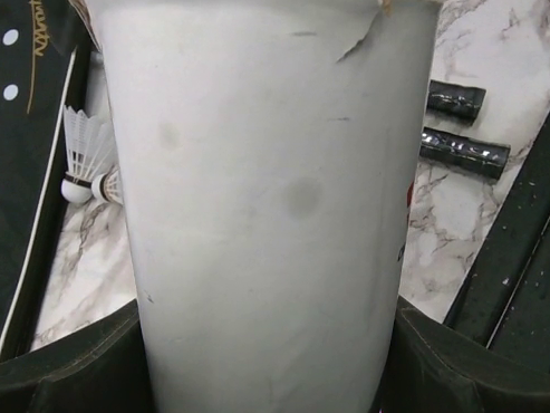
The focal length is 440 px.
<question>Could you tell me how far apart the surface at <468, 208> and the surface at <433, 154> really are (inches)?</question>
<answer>2 inches.</answer>
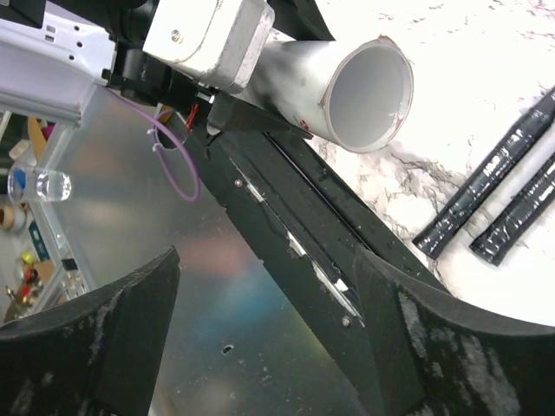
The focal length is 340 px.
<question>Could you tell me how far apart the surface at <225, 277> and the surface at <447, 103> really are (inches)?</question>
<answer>14 inches.</answer>
